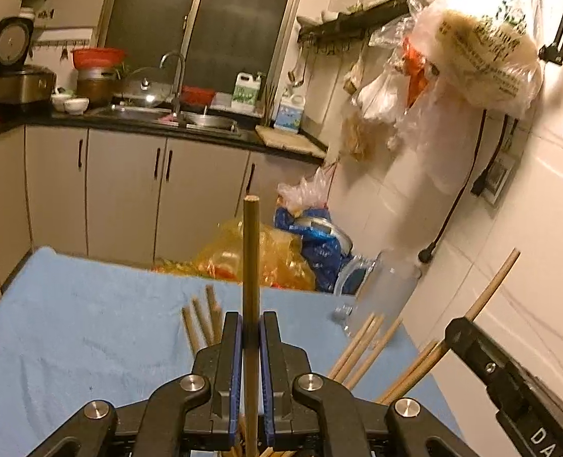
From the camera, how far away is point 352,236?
1.09 m

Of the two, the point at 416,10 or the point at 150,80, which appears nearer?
the point at 416,10

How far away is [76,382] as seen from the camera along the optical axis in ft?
0.89

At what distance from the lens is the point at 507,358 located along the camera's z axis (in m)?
0.11

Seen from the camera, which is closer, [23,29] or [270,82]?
[23,29]

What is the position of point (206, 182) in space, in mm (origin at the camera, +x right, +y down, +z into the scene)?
(-333, -207, 1366)

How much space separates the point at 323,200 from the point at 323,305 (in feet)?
2.39

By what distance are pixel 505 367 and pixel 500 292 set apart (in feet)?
1.65

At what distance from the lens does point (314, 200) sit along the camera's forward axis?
120.9cm

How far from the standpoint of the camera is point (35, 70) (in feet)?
3.23

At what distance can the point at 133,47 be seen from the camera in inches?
58.80

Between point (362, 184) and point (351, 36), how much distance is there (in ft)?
2.33

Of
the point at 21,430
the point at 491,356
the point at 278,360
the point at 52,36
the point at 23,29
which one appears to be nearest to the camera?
the point at 278,360

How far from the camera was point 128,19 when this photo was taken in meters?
1.40

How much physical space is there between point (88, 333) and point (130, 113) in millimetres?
1338

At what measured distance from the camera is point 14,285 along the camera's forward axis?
1.131ft

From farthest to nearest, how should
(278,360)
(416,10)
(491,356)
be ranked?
(416,10)
(491,356)
(278,360)

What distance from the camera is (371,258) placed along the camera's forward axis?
3.116ft

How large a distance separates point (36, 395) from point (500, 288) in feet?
2.46

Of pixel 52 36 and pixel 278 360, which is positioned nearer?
pixel 278 360

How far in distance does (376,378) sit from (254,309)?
1.337 feet

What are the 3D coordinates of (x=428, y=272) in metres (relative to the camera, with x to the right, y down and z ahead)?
(0.363, 0.104, 0.701)

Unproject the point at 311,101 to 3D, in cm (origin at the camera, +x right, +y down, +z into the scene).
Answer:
(17.2, -69.3, 161.0)
